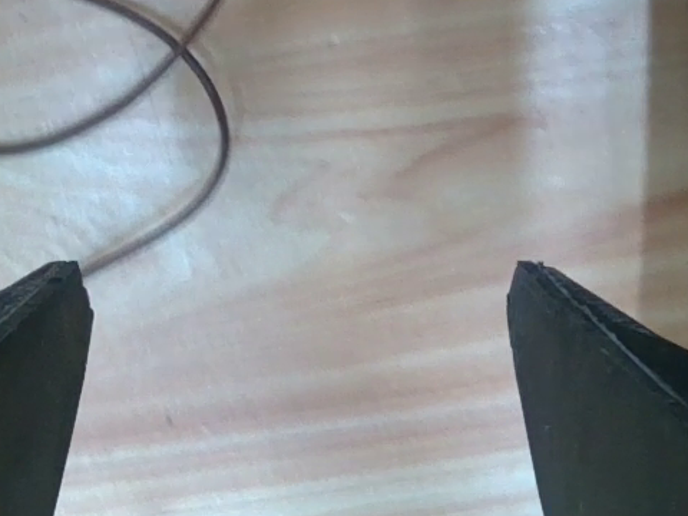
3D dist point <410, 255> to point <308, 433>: 5.3 centimetres
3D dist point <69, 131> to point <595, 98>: 10.3 centimetres
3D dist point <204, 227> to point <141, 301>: 2.4 centimetres
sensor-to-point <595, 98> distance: 17.8 centimetres
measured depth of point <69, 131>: 18.1 centimetres
